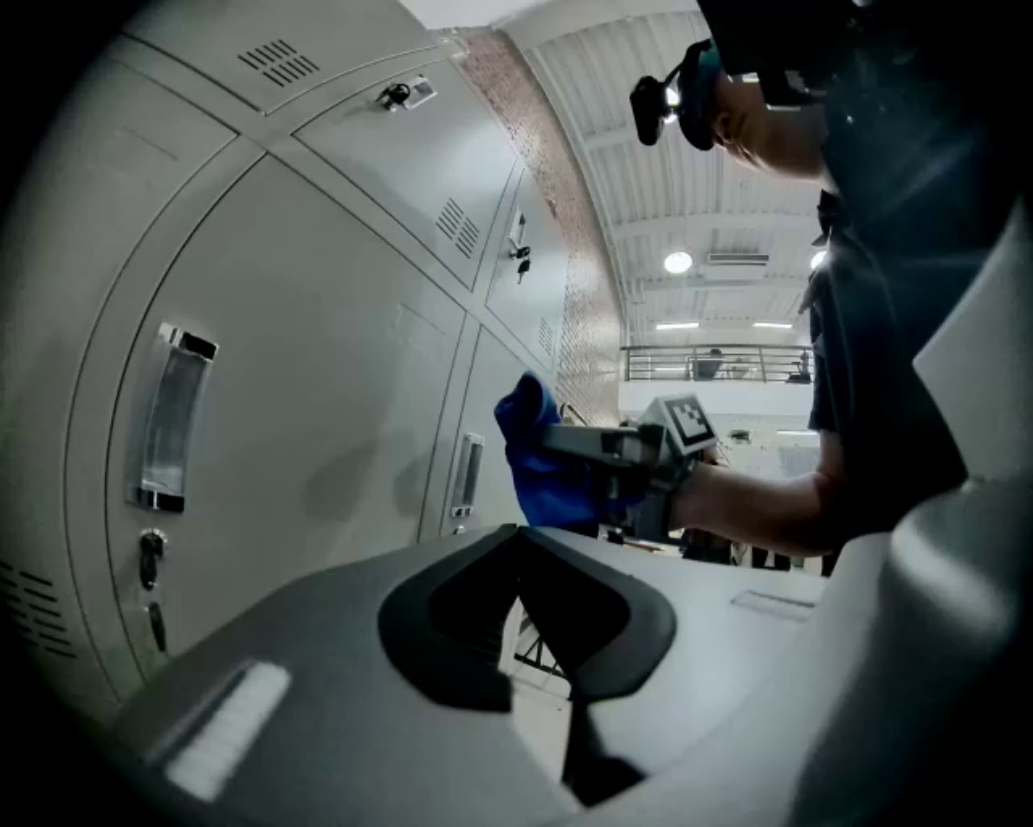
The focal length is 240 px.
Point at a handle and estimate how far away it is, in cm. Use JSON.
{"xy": [464, 491], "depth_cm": 30.2}
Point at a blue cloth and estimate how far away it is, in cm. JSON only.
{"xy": [554, 483], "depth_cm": 22.5}
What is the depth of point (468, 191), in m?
0.283
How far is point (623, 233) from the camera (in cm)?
377.8
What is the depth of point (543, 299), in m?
0.503
